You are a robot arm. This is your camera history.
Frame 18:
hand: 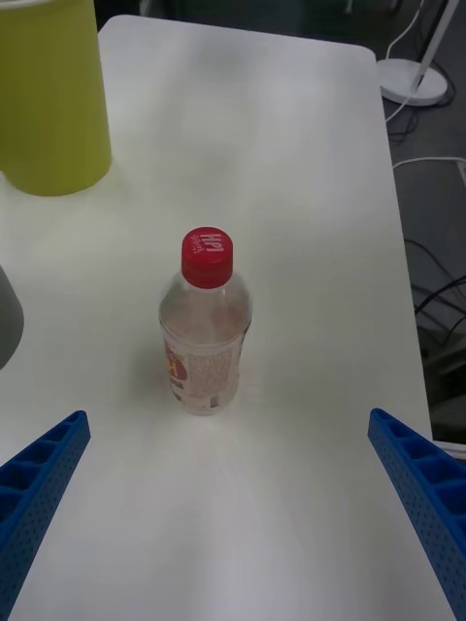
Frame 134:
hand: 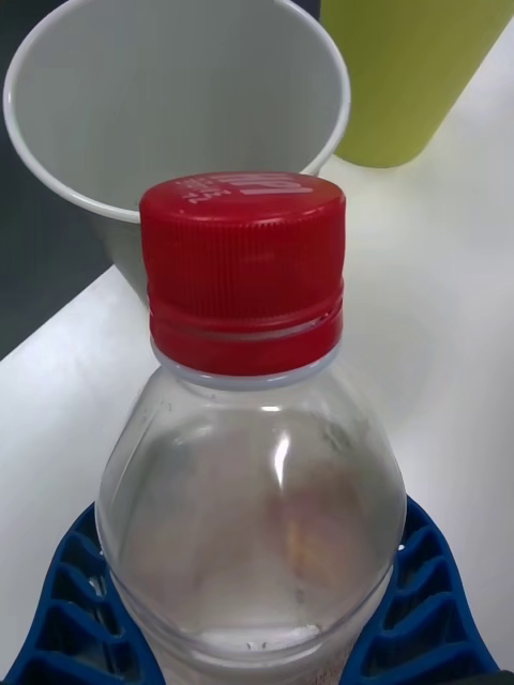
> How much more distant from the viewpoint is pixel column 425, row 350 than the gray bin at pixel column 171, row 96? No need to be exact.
9 centimetres
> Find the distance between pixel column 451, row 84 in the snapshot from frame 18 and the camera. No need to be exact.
236 centimetres
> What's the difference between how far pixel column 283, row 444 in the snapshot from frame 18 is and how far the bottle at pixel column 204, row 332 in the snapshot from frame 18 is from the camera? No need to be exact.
11 centimetres
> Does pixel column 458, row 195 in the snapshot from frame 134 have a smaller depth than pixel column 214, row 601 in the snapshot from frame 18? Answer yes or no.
no
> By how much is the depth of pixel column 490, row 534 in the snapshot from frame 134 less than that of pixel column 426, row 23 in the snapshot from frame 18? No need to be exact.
235 centimetres
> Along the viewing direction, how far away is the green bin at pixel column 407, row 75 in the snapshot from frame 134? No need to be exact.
40 centimetres
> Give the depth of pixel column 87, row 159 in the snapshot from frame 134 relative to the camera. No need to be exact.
33 centimetres
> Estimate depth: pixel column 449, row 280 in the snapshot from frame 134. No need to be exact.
47 centimetres
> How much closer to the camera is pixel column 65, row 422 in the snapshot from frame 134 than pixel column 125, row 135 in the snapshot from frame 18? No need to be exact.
22 centimetres
